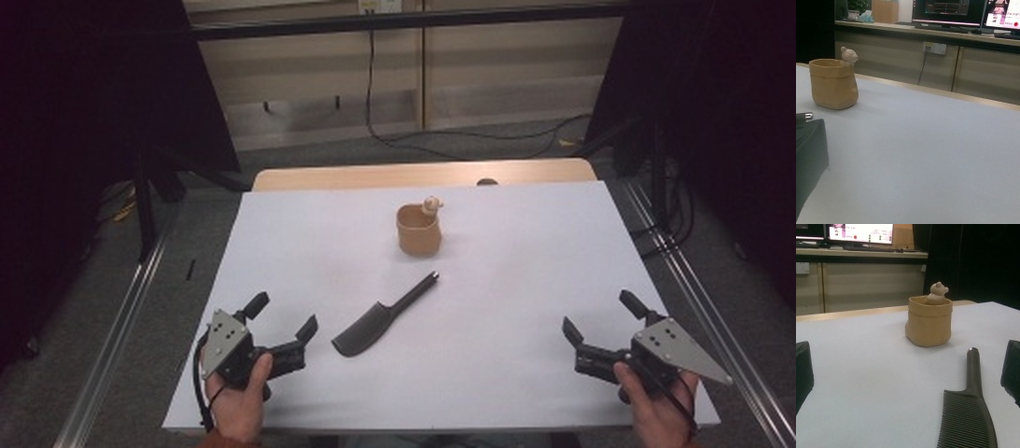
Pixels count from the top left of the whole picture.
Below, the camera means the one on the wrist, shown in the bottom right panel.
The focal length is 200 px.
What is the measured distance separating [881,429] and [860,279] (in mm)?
1520

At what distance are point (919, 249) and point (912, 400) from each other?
6.924ft

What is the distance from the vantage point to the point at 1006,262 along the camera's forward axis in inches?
49.90

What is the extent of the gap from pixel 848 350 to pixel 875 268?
1.419 metres

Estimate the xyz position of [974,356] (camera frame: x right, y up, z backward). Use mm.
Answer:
(100, -30, -318)

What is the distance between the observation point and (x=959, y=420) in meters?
0.213

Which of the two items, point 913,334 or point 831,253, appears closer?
point 913,334

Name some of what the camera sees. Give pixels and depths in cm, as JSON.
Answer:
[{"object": "cup", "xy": [928, 321], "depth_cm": 34.1}, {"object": "comb", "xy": [967, 410], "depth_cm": 22.6}]

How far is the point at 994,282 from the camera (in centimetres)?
134.7

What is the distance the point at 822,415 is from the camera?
20.2 cm

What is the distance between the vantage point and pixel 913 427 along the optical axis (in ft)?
0.679

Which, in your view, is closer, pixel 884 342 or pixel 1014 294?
pixel 884 342

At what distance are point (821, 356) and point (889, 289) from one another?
5.062ft

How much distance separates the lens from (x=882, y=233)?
5.911 ft

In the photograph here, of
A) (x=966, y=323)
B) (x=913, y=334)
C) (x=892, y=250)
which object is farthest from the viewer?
(x=892, y=250)

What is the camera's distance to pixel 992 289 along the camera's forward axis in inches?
53.78

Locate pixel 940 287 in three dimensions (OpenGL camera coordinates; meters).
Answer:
(0.056, 0.088, -0.371)

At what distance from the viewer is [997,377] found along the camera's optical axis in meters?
0.309
